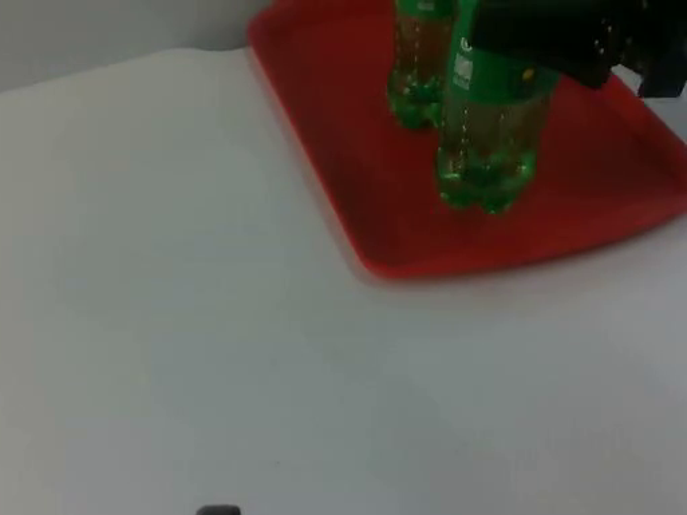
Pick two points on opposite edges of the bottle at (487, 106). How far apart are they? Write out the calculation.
Real size ~ 6.3 cm
Opposite edges: (443, 99), (545, 117)
Size in pixels = sqrt((545 - 443)**2 + (117 - 99)**2) = 104 px
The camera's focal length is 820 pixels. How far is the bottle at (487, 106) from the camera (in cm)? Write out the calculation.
Distance from the camera = focal length * real size / size in pixels = 820 * 6.3 / 104 = 49.7 cm
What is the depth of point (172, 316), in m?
0.539
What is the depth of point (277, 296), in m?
0.544
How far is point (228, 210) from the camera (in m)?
0.604
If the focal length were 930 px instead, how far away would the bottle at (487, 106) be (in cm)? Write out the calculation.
Distance from the camera = focal length * real size / size in pixels = 930 * 6.3 / 104 = 56.3 cm
